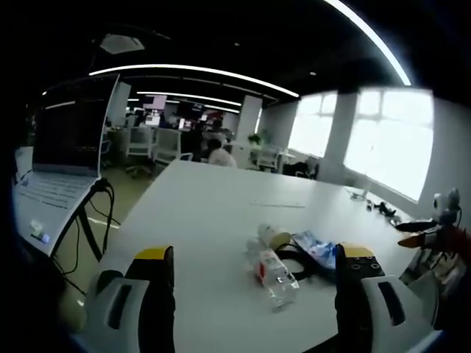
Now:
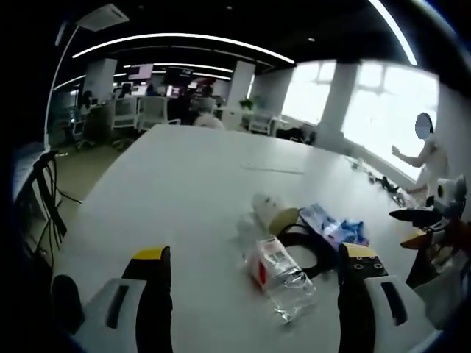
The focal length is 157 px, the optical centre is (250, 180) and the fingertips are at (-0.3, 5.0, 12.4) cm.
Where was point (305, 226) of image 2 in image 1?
[296, 246]
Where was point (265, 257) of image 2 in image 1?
[264, 261]
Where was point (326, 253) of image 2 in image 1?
[311, 264]
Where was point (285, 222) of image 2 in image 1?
[280, 242]
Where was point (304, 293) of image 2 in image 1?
[290, 285]
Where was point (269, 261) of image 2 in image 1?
[267, 263]
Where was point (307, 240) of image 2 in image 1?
[298, 256]
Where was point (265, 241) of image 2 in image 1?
[264, 251]
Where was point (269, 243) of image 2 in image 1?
[267, 252]
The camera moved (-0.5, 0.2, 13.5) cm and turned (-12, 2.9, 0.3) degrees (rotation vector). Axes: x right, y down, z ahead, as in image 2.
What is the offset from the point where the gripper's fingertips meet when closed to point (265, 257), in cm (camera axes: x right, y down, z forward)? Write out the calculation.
In image 1: (264, 261)
Lens distortion: too large to triangulate
Depth ≈ 17.9 cm
Right of the camera ≈ 1.8 cm
Down from the camera ≈ 9.6 cm
Offset = (right, down, depth) - fingertips = (1.8, 9.6, 17.9) - (-0.3, 5.0, 12.4) = (2.1, 4.6, 5.5) cm
Between the fingers? no
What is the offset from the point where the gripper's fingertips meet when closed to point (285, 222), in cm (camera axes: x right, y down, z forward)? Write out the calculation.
In image 1: (280, 242)
Lens distortion: too large to triangulate
Depth ≈ 27.0 cm
Right of the camera ≈ 6.2 cm
Down from the camera ≈ 7.5 cm
Offset = (right, down, depth) - fingertips = (6.2, 7.5, 27.0) - (-0.3, 5.0, 12.4) = (6.5, 2.5, 14.6) cm
Between the fingers? no
